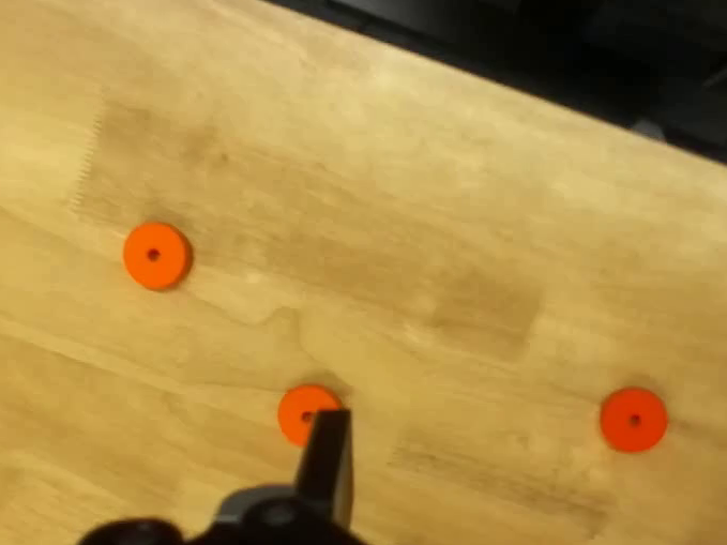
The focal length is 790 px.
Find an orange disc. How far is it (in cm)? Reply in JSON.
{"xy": [155, 244], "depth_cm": 43.7}
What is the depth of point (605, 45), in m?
1.148
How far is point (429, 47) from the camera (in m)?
1.143
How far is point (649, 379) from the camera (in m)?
0.450
